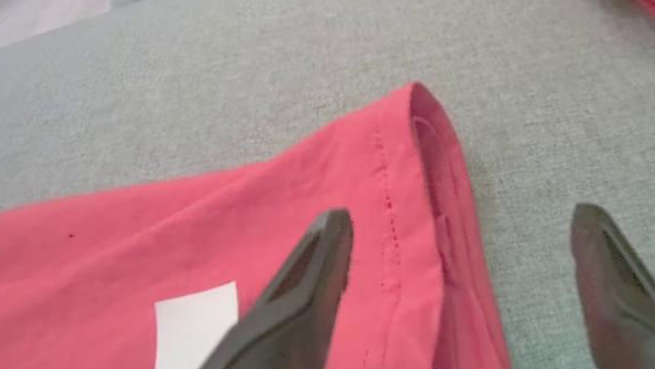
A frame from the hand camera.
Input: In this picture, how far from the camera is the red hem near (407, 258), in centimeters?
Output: Around 14 centimeters.
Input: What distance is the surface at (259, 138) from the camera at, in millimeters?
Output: Depth: 228 millimeters.
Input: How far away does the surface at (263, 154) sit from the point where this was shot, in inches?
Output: It's about 9 inches away.
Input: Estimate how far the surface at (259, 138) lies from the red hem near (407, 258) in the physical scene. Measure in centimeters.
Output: Looks like 11 centimeters.
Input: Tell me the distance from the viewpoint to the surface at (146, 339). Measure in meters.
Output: 0.17 meters or so.
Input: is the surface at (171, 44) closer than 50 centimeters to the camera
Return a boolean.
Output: True
